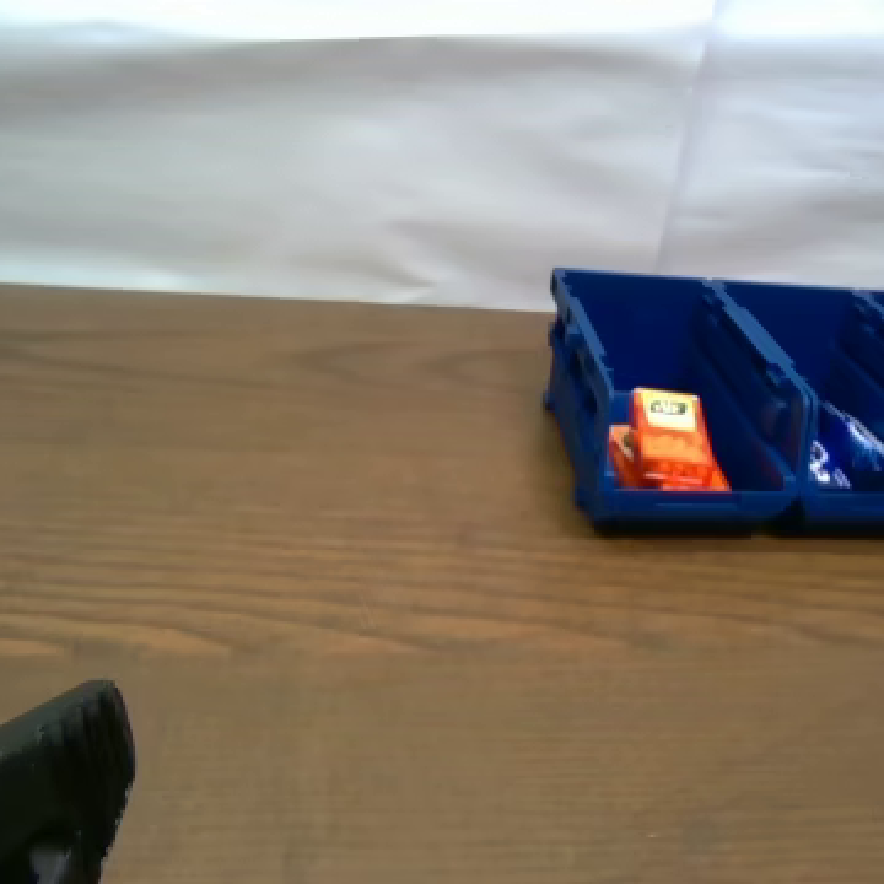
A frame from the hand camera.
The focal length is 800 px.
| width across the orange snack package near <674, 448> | 3.7 cm |
